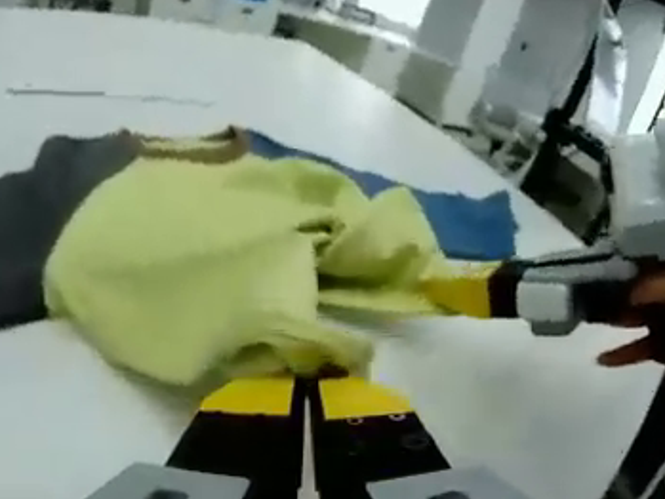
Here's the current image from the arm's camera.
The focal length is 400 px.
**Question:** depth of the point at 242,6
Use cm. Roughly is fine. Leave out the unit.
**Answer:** 208

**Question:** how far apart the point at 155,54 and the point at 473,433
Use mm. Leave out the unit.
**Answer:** 695

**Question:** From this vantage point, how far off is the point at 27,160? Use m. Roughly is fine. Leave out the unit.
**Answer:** 0.26

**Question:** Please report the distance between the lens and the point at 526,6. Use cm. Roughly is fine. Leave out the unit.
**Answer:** 397

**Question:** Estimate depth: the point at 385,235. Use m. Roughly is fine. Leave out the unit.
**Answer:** 0.26

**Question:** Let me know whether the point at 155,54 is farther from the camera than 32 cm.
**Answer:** yes

